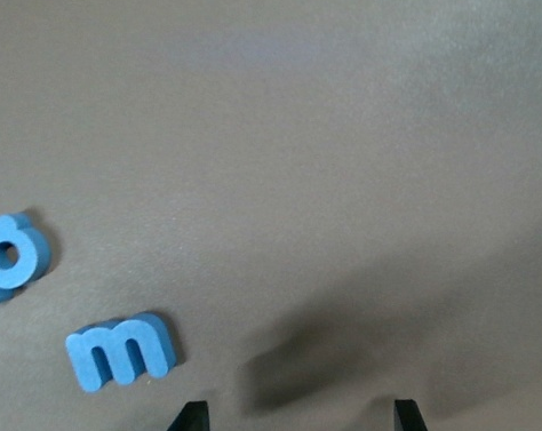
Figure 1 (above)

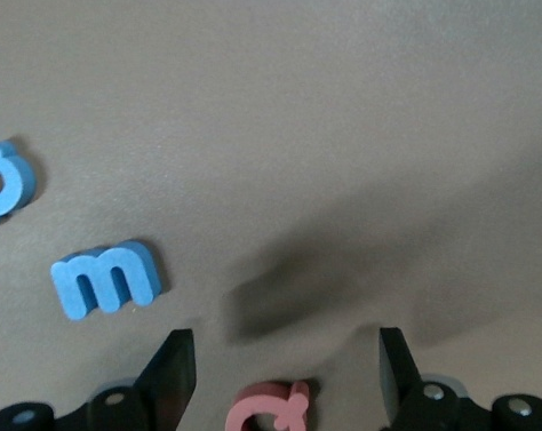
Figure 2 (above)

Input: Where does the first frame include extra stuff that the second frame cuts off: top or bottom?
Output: top
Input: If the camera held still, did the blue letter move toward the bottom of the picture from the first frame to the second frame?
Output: no
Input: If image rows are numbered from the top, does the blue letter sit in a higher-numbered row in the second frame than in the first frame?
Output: no
